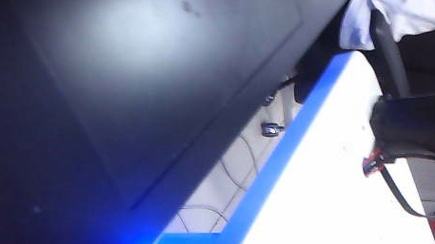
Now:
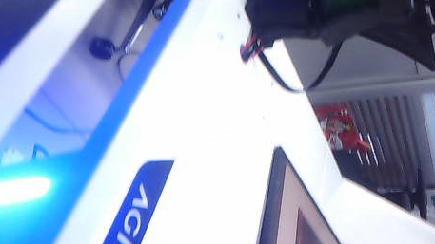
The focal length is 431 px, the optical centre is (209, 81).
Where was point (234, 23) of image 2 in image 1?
[358, 135]
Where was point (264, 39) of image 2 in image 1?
[387, 154]
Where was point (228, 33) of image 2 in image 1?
[351, 145]
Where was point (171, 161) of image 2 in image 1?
out of view
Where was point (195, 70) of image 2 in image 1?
[319, 182]
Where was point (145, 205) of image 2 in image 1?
out of view
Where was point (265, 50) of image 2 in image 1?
[387, 166]
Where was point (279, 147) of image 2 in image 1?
out of view
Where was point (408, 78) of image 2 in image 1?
out of view
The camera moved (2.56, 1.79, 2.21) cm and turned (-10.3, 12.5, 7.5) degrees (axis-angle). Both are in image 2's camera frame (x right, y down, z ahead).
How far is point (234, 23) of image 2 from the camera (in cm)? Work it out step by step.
Match in image 1: (358, 135)
Lens distortion: small
Without the rotation = (358, 135) rotated by (10.3, -12.5, -7.5) degrees = (259, 44)
Shift in x = 259 - 234 = 25 px
Pixels from centre = 259 - 209 = 50 px
Depth = (focal length × move right - pixels from centre × move ahead) / shift = (431 × 2.56 - 50 × 2.21) / 25 = (1103.36 - 110.5) / 25 = 992.86 / 25 = 39.7 cm
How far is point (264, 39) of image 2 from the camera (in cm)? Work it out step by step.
Match in image 1: (387, 154)
Lens distortion: small
Without the rotation = (387, 154) rotated by (10.3, -12.5, -7.5) degrees = (286, 57)
Shift in x = 286 - 264 = 22 px
Pixels from centre = 286 - 209 = 77 px
Depth = (focal length × move right - pixels from centre × move ahead) / shift = (431 × 2.56 - 77 × 2.21) / 22 = (1103.36 - 170.17) / 22 = 933.19 / 22 = 42.4 cm
